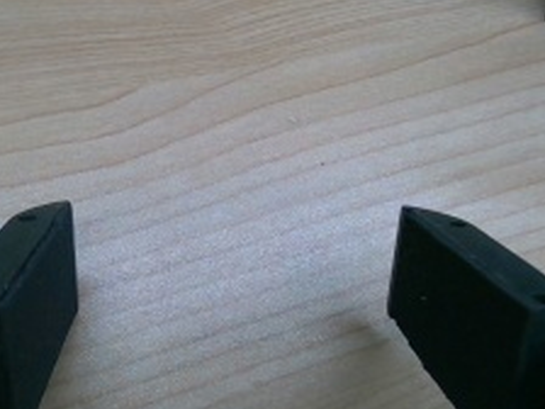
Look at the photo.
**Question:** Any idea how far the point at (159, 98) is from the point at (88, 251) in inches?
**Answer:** 1.9 inches.

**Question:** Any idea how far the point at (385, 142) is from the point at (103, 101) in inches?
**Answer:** 2.9 inches.

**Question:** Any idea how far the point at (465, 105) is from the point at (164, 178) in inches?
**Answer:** 3.5 inches.

